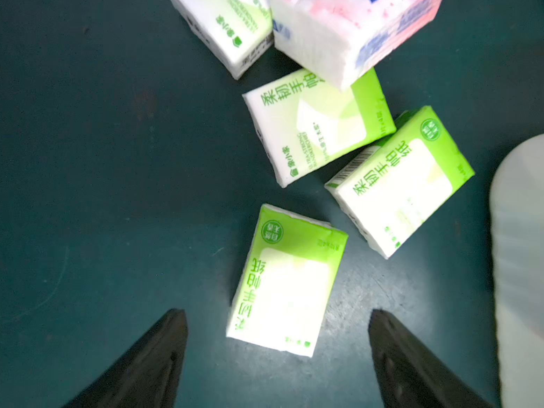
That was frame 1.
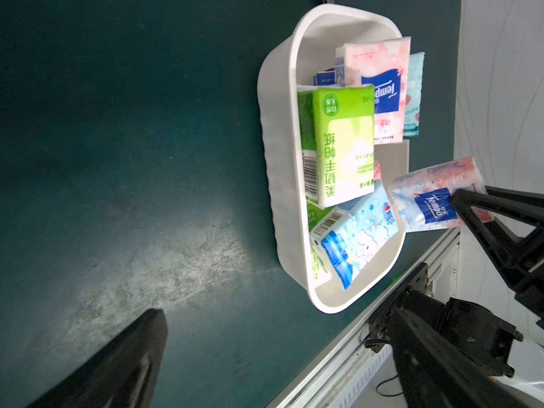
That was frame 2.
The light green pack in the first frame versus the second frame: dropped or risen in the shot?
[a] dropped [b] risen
[a] dropped
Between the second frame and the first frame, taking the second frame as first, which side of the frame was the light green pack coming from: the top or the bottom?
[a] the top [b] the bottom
[a] the top
